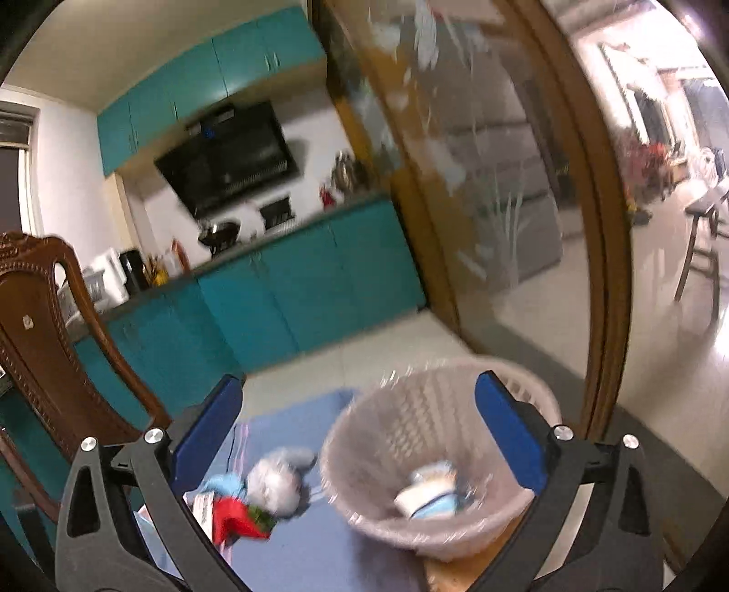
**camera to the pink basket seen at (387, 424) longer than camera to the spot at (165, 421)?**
nope

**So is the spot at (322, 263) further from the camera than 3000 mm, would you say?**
nope

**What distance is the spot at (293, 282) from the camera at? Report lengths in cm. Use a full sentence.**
The estimated depth of the spot at (293, 282) from the camera is 157.7 cm.

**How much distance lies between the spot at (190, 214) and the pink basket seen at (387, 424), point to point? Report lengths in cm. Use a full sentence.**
In the real scene, the spot at (190, 214) and the pink basket seen at (387, 424) are separated by 206.8 cm, point to point.

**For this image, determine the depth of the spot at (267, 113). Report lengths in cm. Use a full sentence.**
The distance between the lens and the spot at (267, 113) is 144.0 cm.

